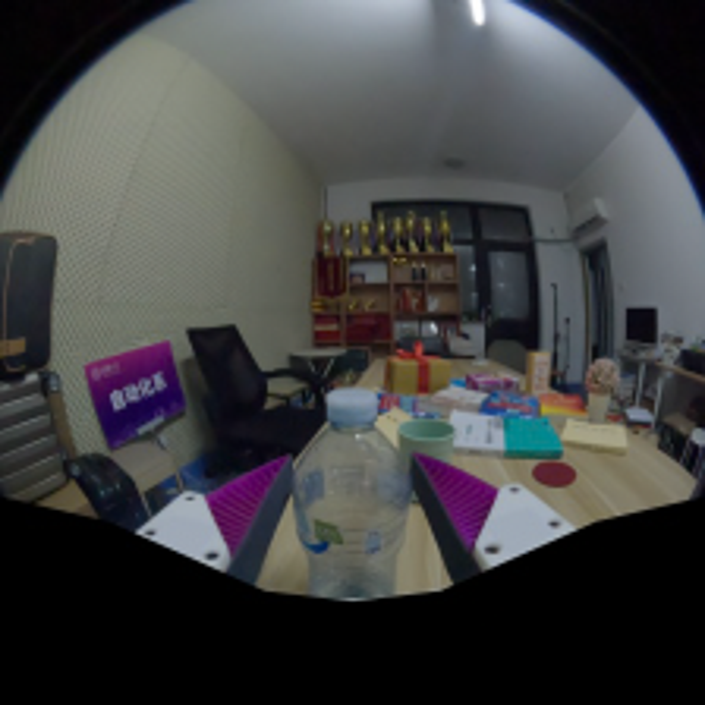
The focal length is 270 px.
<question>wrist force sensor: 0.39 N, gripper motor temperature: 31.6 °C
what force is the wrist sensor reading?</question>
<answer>the wrist force sensor reads 0.39 N.</answer>
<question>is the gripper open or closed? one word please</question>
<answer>open</answer>
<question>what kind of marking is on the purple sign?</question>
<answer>it has white chinese characters on it.</answer>
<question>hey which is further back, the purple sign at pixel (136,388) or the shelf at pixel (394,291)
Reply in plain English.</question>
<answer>The shelf is the farther one.</answer>
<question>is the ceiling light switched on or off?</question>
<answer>the ceiling light is on.</answer>
